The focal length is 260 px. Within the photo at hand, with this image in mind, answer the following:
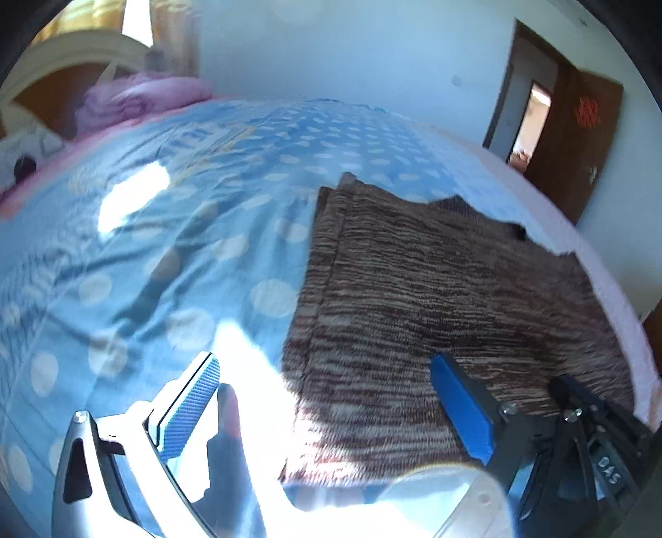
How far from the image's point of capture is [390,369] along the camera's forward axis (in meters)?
0.121

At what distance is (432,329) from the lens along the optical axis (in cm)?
13.2

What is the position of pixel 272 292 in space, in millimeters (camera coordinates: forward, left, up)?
(158, 32, -7)

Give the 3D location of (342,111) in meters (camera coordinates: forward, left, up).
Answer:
(0.751, -0.069, 0.607)

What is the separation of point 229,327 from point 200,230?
0.096 meters

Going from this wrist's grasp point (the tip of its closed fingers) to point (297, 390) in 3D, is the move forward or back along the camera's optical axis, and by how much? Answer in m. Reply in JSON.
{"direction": "back", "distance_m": 0.022}

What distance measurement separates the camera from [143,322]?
119mm

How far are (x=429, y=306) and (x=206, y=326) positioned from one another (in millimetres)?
132

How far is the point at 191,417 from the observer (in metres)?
0.073

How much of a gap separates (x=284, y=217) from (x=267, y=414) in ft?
0.545

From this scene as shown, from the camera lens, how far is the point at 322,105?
79.3cm

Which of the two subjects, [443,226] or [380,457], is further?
[443,226]

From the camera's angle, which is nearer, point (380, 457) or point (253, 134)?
point (380, 457)

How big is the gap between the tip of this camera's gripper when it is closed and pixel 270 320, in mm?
35

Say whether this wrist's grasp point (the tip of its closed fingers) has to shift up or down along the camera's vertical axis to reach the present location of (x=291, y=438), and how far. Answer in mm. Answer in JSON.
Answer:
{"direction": "down", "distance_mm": 32}

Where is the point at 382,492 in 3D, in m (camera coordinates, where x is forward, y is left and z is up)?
(0.078, -0.025, -0.090)

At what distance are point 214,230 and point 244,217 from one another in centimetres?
3.1

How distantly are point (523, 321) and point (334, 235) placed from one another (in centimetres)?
16.0

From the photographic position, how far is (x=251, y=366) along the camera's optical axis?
11.9 cm

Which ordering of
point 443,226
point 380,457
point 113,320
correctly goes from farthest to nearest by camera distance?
point 443,226
point 113,320
point 380,457

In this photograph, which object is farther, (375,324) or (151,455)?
(375,324)

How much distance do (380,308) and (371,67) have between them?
87.55 inches

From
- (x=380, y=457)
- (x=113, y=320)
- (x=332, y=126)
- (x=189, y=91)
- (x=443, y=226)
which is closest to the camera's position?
(x=380, y=457)

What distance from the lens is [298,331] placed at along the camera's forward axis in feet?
0.416

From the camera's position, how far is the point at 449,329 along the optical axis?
13.3 cm

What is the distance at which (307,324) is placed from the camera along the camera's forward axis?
0.427 feet

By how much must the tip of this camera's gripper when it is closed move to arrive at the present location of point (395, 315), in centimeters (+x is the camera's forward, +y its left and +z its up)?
(0.3, -4.0, 1.7)
